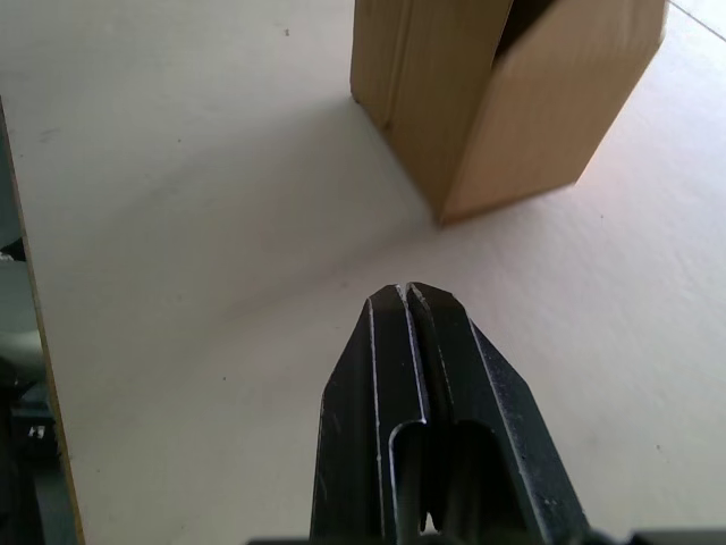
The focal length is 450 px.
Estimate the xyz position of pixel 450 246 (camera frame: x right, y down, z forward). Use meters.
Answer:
(0.036, -0.011, 0.177)

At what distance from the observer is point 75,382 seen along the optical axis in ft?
0.442

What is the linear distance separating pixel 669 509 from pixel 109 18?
341 mm

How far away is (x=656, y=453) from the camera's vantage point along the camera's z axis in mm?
141

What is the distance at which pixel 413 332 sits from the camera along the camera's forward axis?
7.4 cm

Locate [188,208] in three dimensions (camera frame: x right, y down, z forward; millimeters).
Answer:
(-70, -27, 179)

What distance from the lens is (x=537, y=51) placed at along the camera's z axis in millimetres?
127

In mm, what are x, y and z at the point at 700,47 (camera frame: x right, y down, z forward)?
(195, -131, 244)

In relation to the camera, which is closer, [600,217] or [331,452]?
[331,452]

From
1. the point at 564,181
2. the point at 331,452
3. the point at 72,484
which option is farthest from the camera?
the point at 564,181

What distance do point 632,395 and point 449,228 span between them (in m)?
0.089

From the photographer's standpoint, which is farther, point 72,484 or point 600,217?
point 600,217

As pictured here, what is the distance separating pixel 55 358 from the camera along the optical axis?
13.9 centimetres

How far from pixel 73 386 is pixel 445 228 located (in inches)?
5.59

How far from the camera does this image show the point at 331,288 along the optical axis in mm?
163

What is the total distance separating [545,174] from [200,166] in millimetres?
146

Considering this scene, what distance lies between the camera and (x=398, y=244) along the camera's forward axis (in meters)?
0.177

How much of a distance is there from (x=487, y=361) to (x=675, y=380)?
13.0 centimetres

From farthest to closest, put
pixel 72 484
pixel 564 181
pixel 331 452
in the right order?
1. pixel 564 181
2. pixel 72 484
3. pixel 331 452

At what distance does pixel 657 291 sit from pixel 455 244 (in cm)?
8.3

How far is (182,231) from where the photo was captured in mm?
173

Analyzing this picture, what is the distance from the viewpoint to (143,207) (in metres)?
0.177

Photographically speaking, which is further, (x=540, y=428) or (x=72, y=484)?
(x=72, y=484)
